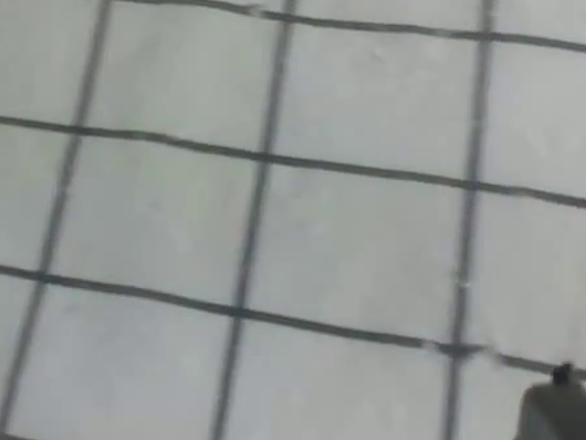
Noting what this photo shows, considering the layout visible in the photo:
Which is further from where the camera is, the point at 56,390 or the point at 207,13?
the point at 207,13

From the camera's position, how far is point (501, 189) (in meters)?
0.286

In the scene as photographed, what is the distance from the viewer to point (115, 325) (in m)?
0.276

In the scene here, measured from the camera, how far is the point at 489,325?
0.895ft

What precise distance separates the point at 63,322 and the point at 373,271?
0.073 m

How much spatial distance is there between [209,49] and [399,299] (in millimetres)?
82

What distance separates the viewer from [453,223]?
0.283 meters

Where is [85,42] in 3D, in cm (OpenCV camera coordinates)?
(-5.4, -4.7, 30.7)

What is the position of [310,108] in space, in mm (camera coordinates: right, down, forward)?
(4, -28, 297)

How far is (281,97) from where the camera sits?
298mm

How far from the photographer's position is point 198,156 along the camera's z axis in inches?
11.54

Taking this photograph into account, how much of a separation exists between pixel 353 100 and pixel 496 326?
0.066 meters

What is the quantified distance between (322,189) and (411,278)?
0.099 feet

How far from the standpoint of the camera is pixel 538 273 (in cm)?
27.7

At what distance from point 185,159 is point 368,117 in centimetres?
4.6

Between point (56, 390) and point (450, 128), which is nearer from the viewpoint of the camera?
point (56, 390)

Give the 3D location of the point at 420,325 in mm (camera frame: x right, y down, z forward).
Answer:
(28, 24, 273)

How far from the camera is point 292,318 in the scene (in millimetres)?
275

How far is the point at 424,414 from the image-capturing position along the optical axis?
0.265m

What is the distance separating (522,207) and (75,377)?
0.111 metres
